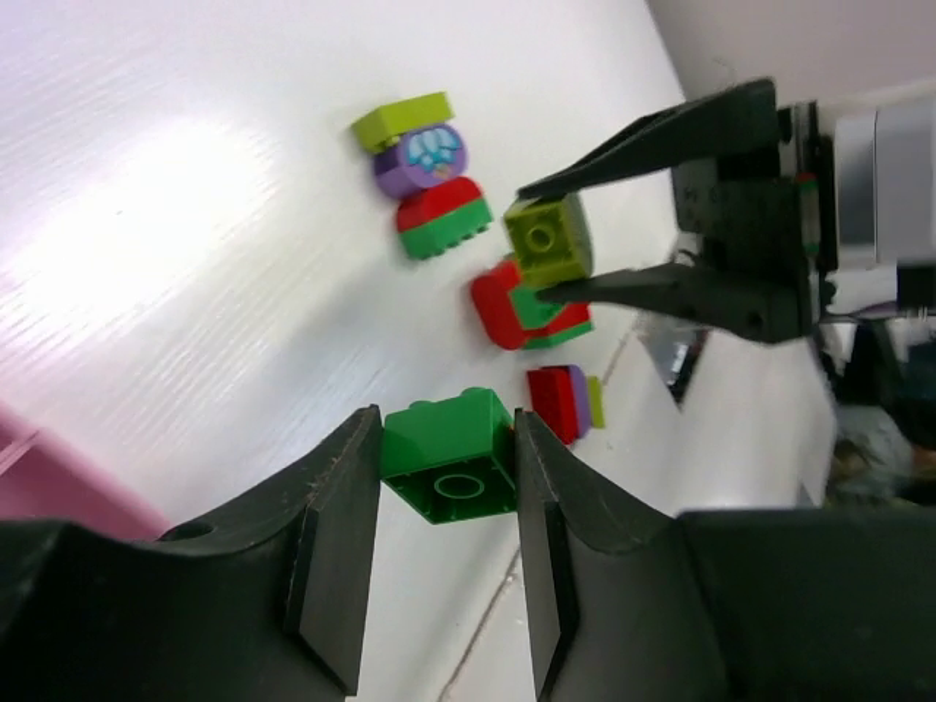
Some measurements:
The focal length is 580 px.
<question>For a 0.1 m opening, is the small green brick near (x=547, y=230) narrow enough? (Y/N)</question>
<answer>Y</answer>
<question>Estimate the distance between the camera and the lego near (x=446, y=454).</question>
<answer>0.137 m</answer>
